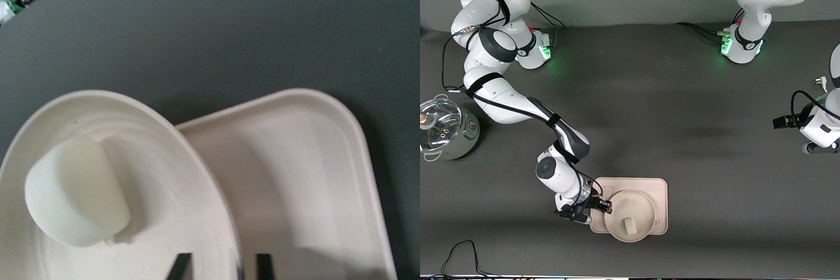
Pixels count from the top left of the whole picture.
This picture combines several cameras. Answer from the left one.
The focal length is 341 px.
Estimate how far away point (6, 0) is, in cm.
30.0
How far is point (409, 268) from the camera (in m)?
0.158
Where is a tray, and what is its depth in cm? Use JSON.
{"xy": [306, 200], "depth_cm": 17.7}
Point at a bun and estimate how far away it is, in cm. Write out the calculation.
Pixel: (75, 193)
Edges: (53, 148), (93, 244)
Span in pixels = sqrt((93 - 53)**2 + (244 - 148)**2) = 104 px
Physical span ~ 5.8 cm
Depth = focal length * physical span / span in pixels = 341 * 5.8 / 104 = 19.0 cm
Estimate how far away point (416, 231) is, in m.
0.157
